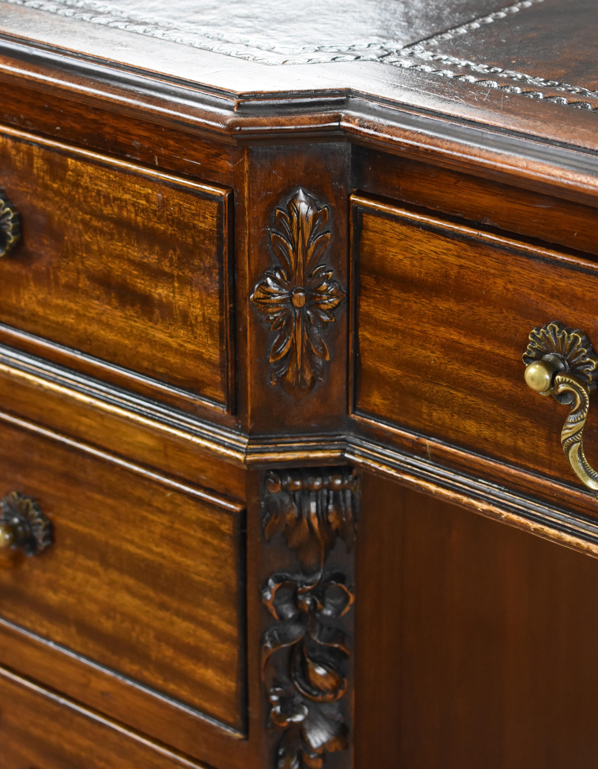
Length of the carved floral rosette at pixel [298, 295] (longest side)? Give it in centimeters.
About 10.0 cm.
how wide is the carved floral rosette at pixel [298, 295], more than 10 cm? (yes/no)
No.
